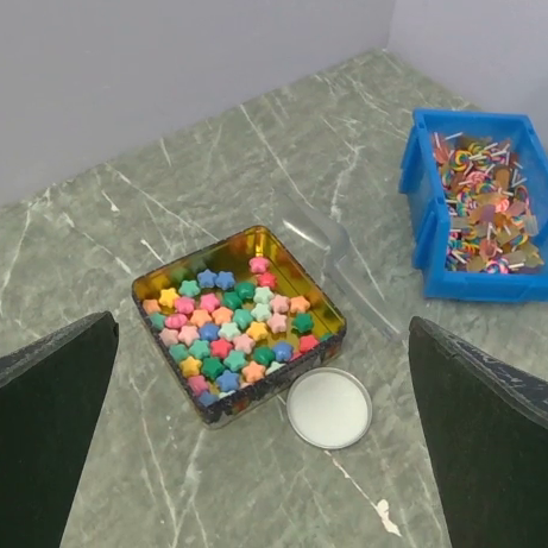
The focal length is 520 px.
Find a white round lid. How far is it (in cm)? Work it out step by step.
Location: (328, 403)
Endpoints: (287, 408), (371, 408)
Apparent size = 371 - 287 = 84 px
True size ≈ 8.6 cm
Depth = focal length × true size / apparent size = 520 × 8.6 / 84 = 53.2 cm
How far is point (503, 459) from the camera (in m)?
0.086
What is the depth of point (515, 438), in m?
0.082
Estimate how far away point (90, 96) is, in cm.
66.3
